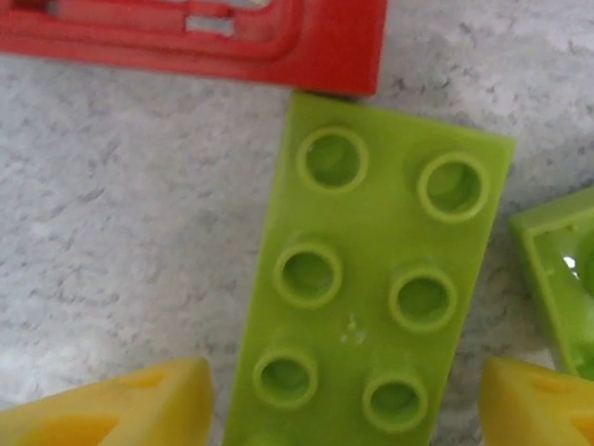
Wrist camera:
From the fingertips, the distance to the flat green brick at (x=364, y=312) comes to 2.5 centimeters.
